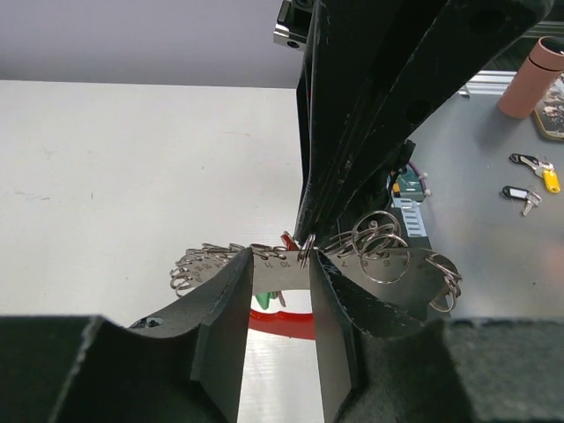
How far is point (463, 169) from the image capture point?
23.46 inches

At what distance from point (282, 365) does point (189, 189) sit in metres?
0.298

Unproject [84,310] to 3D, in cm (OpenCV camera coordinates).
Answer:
(-24.9, 11.7, 42.7)

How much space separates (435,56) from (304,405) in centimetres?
38.0

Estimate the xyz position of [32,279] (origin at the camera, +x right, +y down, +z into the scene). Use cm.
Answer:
(-33.0, 8.2, 44.7)

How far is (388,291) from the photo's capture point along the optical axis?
0.608 feet

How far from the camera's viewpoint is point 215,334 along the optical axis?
81mm

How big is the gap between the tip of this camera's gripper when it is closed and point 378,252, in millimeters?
54

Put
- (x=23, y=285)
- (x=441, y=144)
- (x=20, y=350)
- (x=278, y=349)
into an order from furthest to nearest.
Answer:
(x=441, y=144)
(x=23, y=285)
(x=278, y=349)
(x=20, y=350)

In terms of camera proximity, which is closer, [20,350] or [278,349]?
[20,350]

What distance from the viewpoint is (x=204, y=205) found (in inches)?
20.72

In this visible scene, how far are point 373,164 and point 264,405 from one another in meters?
0.339

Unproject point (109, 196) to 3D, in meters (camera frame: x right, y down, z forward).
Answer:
(-0.269, -0.031, 0.529)

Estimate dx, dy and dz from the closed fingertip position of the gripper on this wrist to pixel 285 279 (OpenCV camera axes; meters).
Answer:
(0.002, 0.017, 0.039)

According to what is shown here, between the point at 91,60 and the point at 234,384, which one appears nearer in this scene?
the point at 234,384

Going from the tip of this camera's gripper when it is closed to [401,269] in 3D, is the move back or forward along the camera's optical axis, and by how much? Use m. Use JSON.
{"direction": "forward", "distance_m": 0.027}

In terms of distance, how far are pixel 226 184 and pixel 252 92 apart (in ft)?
0.792

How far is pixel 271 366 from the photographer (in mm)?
402

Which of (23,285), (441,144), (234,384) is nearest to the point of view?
(234,384)

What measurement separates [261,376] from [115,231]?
28.8 cm

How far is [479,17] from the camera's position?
8.6 cm

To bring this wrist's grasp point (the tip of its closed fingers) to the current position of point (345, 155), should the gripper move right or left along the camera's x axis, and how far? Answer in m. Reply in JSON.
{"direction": "right", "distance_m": 0.025}

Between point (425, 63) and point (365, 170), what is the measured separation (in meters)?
0.044

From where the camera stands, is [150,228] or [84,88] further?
[84,88]

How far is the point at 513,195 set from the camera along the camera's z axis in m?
0.560

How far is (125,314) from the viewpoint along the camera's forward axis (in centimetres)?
42.7

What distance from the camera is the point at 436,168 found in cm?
59.5
